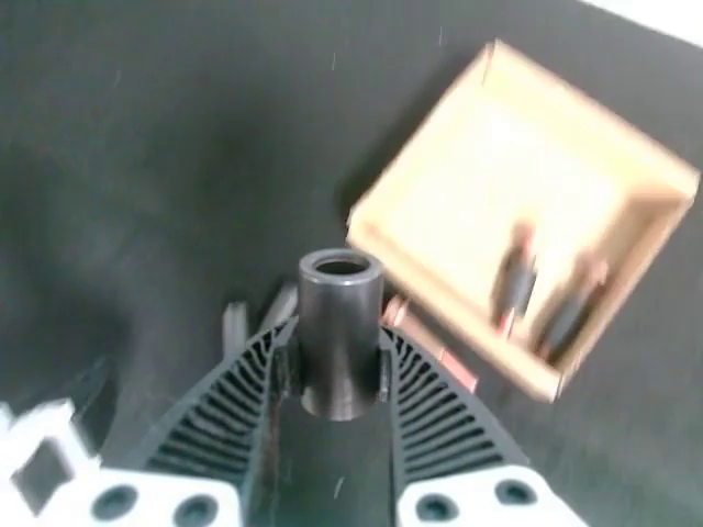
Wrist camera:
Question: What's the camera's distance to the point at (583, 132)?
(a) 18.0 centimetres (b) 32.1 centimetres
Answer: (b) 32.1 centimetres

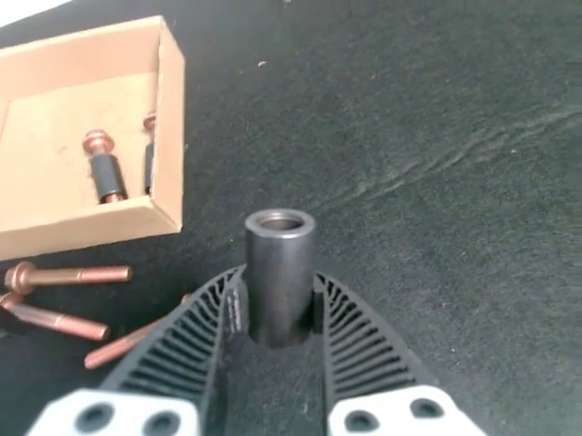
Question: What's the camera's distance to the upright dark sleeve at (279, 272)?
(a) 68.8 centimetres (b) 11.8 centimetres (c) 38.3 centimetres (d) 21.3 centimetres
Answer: (b) 11.8 centimetres

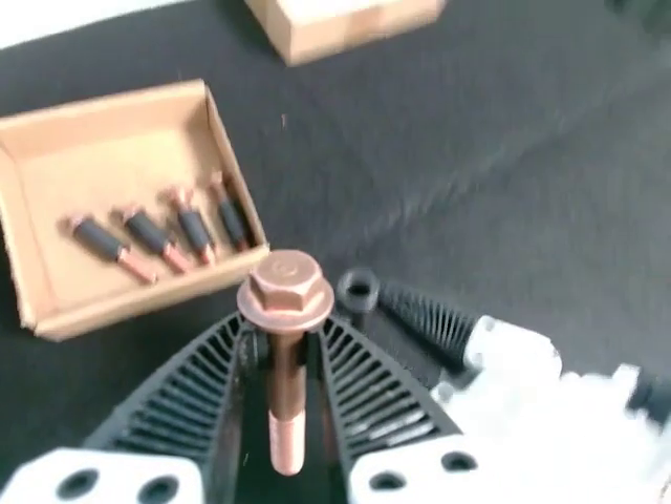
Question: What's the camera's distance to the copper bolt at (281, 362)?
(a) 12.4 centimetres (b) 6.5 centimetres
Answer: (a) 12.4 centimetres

